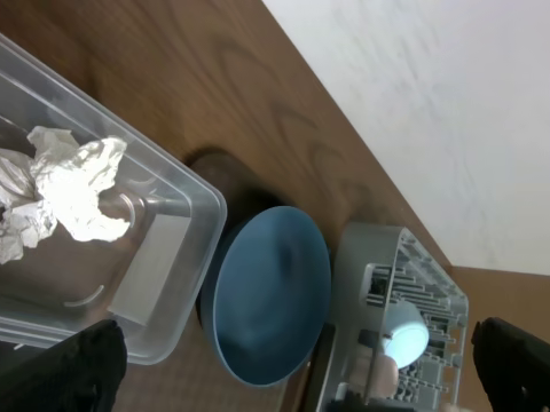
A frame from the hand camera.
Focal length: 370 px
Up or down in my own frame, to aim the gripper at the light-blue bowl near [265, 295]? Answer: You'd move down.
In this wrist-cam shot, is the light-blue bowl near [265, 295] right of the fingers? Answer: no
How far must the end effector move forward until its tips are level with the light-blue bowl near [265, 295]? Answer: Something like 30.5 cm.
